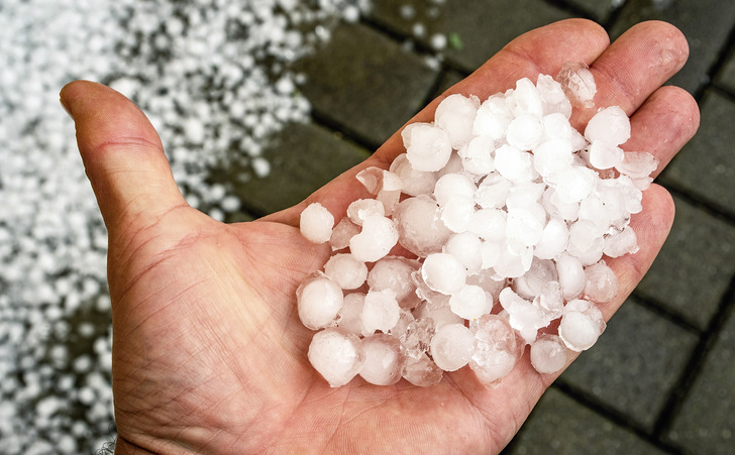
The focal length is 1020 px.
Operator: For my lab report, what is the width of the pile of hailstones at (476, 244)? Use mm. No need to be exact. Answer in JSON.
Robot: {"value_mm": 76}
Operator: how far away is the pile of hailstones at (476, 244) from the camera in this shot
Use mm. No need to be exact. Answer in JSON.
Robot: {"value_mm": 268}
